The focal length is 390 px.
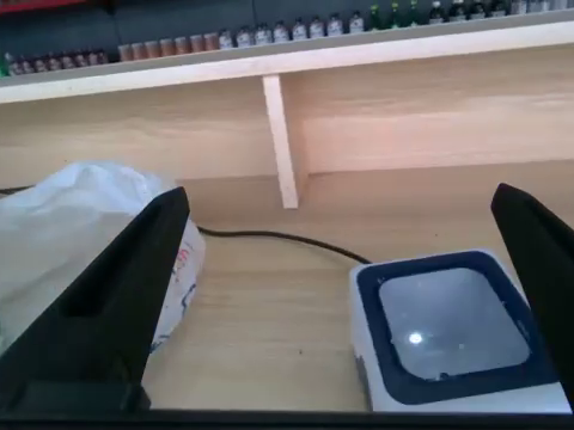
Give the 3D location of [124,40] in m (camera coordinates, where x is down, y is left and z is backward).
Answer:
(-0.833, 0.766, -1.918)

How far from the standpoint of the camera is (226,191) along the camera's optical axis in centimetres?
55.5

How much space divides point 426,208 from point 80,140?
514mm

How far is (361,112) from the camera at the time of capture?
51.6cm

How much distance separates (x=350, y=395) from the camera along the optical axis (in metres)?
0.25

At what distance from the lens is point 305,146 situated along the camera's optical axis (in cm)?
55.3

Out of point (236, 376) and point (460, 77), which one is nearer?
point (236, 376)

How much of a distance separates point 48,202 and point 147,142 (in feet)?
0.67

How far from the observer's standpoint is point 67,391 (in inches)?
2.53

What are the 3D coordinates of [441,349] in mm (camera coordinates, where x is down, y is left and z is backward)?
(69, -79, -195)

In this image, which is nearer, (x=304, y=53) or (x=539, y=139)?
(x=304, y=53)

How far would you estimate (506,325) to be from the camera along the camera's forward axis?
200mm

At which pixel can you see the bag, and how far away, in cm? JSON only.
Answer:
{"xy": [90, 227], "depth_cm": 44.3}

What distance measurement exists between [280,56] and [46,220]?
0.965ft

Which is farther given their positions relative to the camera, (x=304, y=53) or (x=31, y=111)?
(x=31, y=111)

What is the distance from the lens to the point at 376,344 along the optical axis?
202 mm

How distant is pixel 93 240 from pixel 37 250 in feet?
0.17

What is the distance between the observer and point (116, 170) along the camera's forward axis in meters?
0.39
